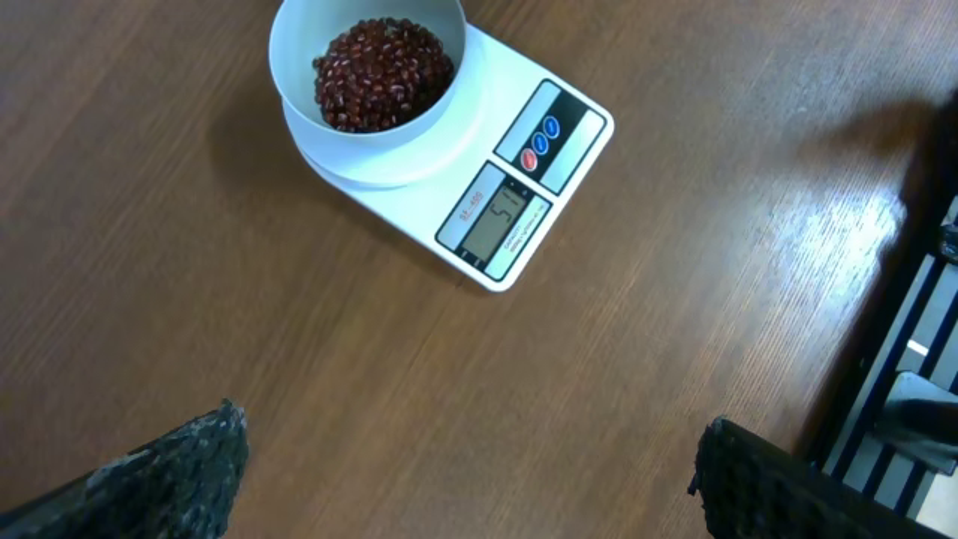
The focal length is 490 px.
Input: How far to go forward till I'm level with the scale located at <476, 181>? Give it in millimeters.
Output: 260 mm.
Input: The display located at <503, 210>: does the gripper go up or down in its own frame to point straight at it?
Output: Down.
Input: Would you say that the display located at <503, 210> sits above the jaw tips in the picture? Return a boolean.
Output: True.
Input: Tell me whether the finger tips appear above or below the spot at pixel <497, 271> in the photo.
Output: Below.
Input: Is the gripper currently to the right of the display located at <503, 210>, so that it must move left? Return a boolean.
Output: False
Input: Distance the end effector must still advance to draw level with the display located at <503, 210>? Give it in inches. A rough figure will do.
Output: 10 in.
